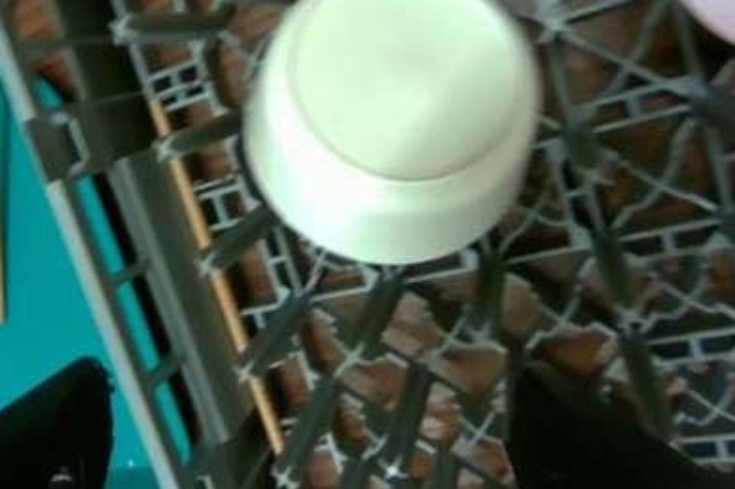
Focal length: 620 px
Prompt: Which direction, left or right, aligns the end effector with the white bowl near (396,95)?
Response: Right.

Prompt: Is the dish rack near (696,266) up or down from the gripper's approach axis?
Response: Down.

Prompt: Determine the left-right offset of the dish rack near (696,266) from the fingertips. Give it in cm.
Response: Right: 17.0 cm.

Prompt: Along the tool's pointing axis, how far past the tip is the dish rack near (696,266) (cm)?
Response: 15.7 cm.

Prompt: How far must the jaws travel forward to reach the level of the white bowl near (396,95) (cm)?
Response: 13.1 cm.

